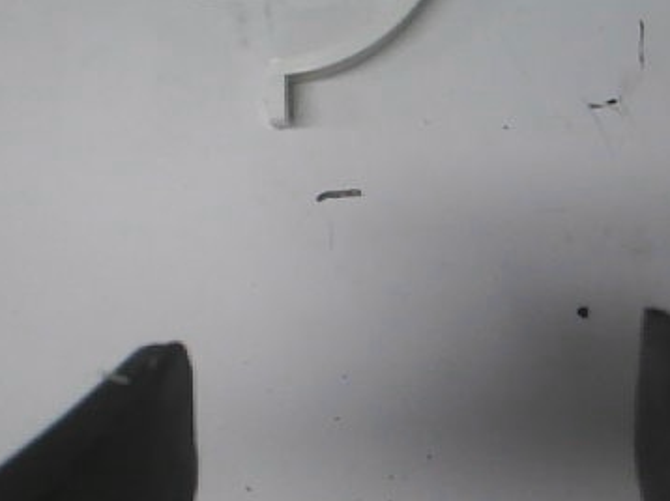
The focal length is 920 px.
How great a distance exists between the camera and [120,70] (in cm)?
31.7

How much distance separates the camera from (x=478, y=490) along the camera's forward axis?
0.322 metres

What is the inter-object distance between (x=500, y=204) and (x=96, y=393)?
23.2 cm

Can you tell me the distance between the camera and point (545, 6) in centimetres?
31.5

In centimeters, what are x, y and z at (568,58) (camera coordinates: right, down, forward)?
(8.2, -6.7, 31.6)

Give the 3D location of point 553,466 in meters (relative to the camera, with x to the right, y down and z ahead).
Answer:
(0.075, 0.074, 0.321)

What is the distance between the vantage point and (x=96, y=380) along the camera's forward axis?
0.322m

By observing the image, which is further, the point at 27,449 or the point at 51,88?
the point at 51,88

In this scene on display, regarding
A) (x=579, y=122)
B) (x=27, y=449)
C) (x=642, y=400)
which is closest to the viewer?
(x=27, y=449)

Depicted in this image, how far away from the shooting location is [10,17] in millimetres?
317

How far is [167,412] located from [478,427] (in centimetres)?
22.8

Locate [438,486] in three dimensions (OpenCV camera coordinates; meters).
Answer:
(0.036, 0.080, 0.322)

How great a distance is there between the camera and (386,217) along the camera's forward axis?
318 millimetres

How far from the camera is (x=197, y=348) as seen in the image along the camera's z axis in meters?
0.321

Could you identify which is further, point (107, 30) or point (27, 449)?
point (107, 30)

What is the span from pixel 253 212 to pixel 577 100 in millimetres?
120

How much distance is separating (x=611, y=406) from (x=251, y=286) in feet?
0.428

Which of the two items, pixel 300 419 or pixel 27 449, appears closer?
pixel 27 449

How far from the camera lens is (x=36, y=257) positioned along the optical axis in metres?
0.320

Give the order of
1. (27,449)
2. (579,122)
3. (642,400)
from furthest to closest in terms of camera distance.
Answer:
(579,122)
(642,400)
(27,449)

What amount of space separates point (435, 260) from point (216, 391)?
0.086m

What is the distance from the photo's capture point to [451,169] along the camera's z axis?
1.042ft

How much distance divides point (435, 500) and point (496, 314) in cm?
6.5
